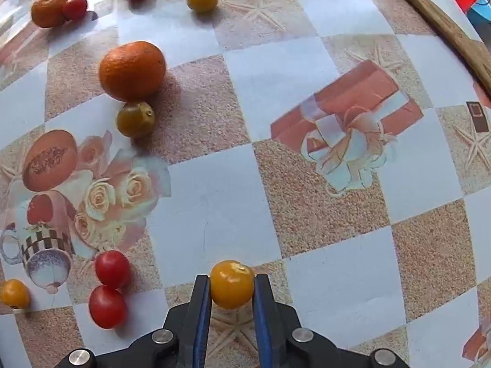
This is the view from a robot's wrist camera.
To touch the small red tomato at pixel (x=75, y=8) and then the yellow cherry tomato at pixel (x=230, y=277), should the gripper travel to the right or left?
right
Pushing the small red tomato at pixel (x=75, y=8) from its left side in the image, would it travel toward the middle or the edge of the photo?
the middle
